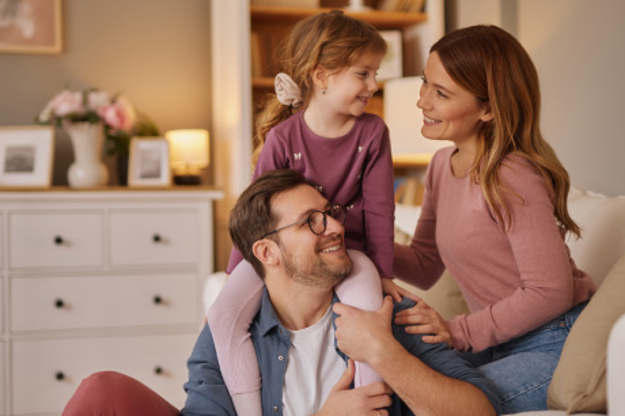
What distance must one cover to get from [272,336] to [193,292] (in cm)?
169

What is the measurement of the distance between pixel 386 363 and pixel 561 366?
330mm

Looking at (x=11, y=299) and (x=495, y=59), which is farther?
(x=11, y=299)

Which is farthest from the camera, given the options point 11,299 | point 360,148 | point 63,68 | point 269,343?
point 63,68

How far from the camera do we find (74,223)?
313 cm

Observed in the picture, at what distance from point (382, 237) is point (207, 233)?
1.50 meters

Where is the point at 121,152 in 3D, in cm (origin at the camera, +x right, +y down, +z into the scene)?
(-87, -25, 357)

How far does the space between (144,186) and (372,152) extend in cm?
157

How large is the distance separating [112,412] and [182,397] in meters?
1.86

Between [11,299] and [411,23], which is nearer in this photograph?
[11,299]

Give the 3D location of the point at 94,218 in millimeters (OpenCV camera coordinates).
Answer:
(-883, 41, 3150)

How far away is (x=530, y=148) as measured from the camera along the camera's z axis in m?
1.74

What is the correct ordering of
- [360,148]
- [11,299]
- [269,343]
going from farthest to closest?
[11,299] → [360,148] → [269,343]

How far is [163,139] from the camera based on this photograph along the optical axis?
350 cm

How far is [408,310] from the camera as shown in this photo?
166 cm

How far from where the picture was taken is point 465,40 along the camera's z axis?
177 centimetres

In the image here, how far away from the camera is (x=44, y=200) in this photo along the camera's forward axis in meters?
3.09

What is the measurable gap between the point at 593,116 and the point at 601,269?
3.54ft

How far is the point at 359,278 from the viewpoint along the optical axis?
5.41 ft

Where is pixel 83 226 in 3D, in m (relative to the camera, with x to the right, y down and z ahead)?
(-0.92, 0.07, 3.14)

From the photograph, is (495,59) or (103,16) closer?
(495,59)

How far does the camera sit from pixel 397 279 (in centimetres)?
229

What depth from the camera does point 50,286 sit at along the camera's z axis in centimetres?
310
